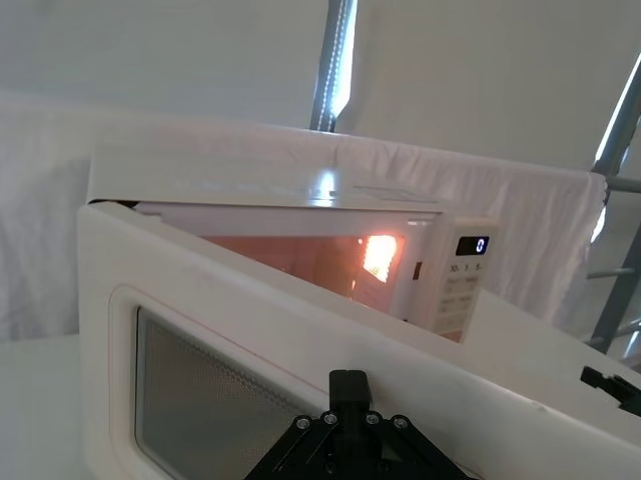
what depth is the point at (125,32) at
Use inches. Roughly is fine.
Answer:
The point at (125,32) sits about 29 inches away.
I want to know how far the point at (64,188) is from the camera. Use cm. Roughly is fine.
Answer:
I'd estimate 53 centimeters.
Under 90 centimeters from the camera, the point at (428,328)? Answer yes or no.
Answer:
yes
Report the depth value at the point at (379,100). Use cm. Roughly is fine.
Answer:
I'd say 101 centimeters.
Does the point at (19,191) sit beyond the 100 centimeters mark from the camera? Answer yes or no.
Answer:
no
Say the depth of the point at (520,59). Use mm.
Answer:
That's 1143 millimeters.
